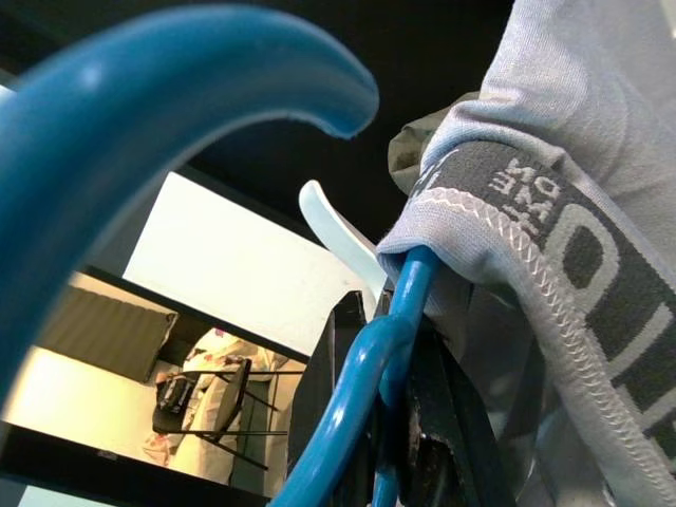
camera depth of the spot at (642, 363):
0.077 m
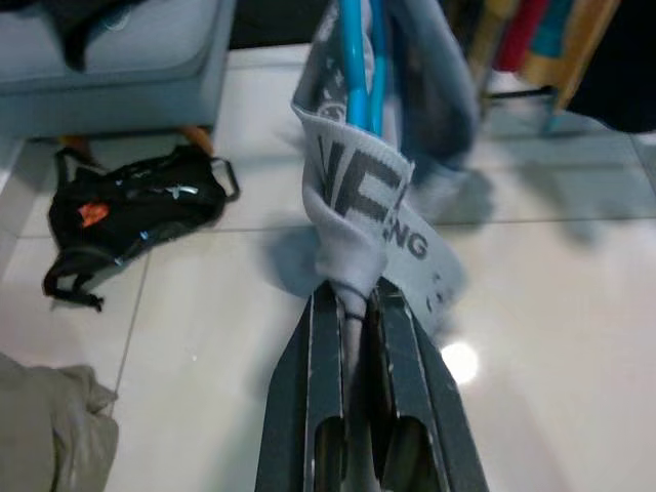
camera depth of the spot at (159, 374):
0.864 m
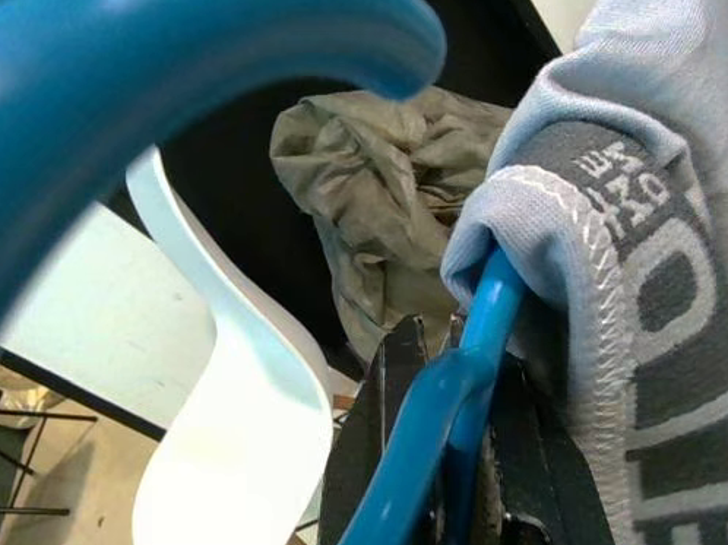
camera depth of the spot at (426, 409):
0.068 m
